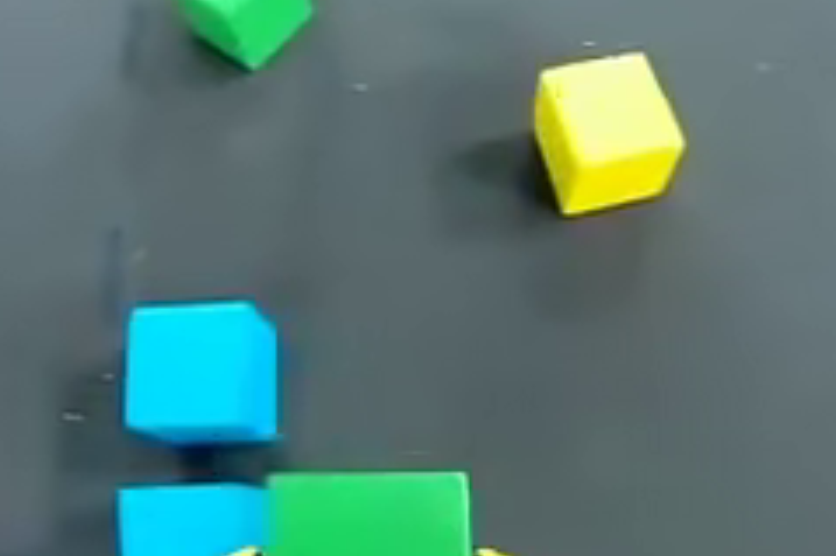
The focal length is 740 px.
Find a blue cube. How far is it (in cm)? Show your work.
Position in the image: (204, 354)
Endpoints: (201, 305), (201, 442)
Size in the image = 442 − 305 = 137 px
Real size ≈ 3.2 cm
Distance from the camera = focal length × real size / size in the image = 740 × 3.2 / 137 = 17.3 cm
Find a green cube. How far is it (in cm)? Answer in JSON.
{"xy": [369, 554], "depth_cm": 10.1}
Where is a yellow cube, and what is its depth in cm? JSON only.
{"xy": [606, 127], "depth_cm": 17.6}
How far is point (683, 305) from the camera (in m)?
0.189
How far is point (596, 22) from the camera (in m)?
0.223
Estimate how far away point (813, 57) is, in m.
0.210
